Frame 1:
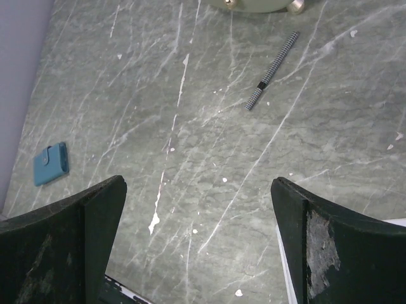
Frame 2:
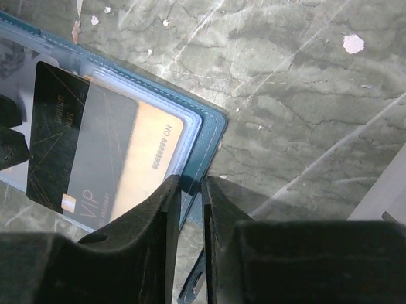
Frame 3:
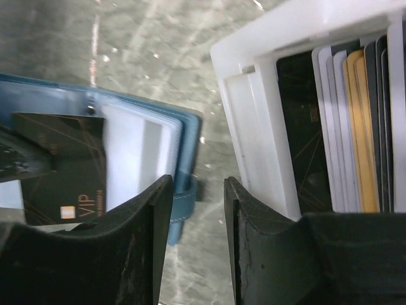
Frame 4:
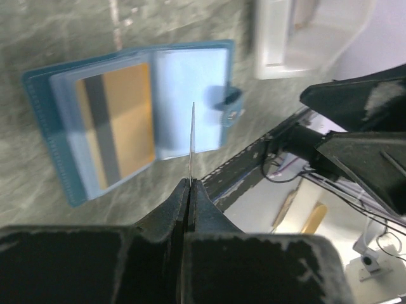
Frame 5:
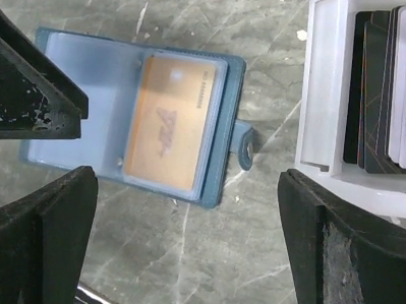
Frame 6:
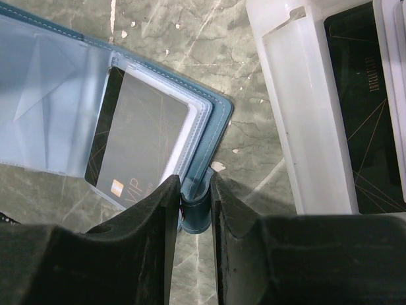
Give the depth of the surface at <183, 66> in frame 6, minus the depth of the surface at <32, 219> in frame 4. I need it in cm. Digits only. -2.6
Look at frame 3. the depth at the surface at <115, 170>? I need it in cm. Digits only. 17.5
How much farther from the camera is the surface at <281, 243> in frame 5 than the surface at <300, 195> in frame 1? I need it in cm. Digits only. 15.5
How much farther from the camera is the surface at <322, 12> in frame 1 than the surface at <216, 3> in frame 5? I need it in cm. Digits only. 7.9
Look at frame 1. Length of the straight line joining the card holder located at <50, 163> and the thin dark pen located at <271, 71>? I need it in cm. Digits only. 51.6
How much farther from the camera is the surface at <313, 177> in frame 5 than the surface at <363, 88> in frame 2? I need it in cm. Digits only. 9.2
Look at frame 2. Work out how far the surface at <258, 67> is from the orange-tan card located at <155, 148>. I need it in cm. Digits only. 6.1
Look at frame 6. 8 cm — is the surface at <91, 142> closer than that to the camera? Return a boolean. false
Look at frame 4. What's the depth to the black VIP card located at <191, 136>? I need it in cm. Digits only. 21.7
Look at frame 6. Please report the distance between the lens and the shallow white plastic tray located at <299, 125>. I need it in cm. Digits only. 9.5
